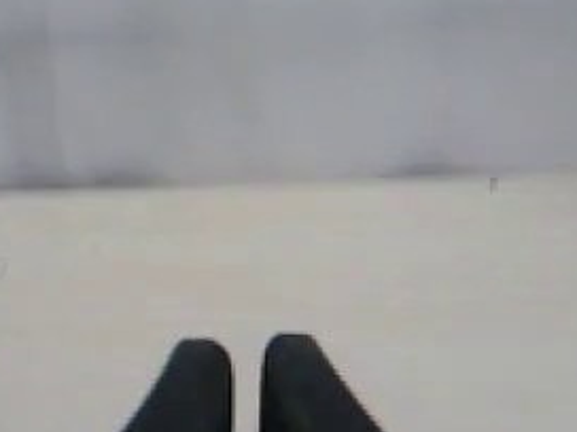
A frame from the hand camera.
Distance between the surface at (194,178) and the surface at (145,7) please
13.3 cm
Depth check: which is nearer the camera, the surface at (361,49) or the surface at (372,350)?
The surface at (372,350) is nearer.
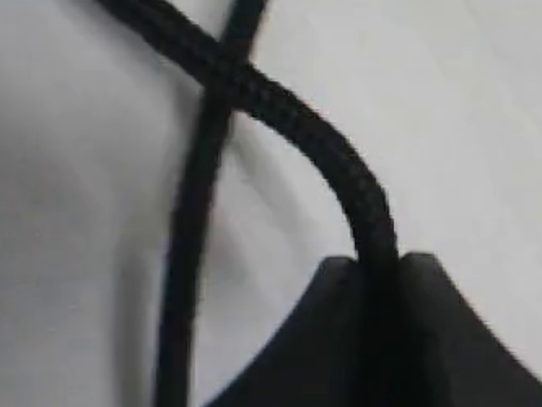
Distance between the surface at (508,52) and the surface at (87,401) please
12.0 cm
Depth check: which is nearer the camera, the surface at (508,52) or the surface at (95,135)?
The surface at (95,135) is nearer.
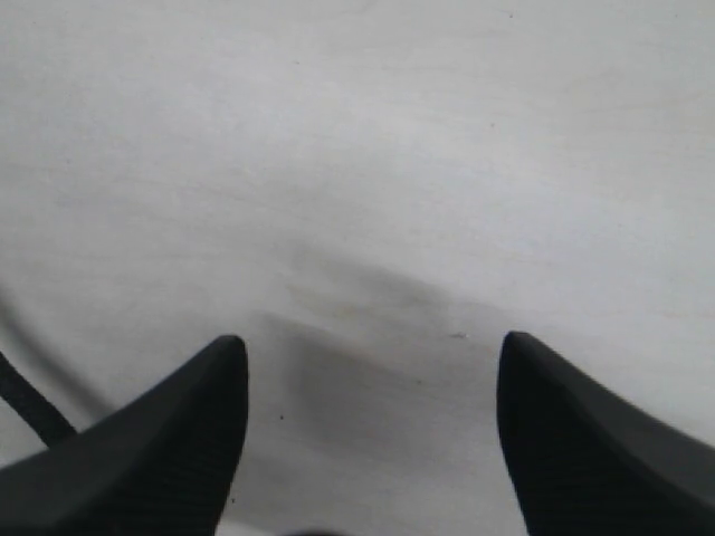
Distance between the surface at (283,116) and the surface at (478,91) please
5.6 cm
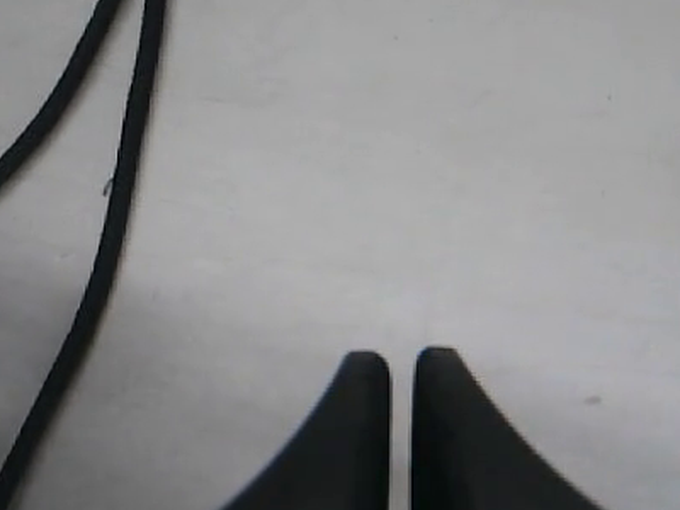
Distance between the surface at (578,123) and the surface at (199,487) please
15.6 cm
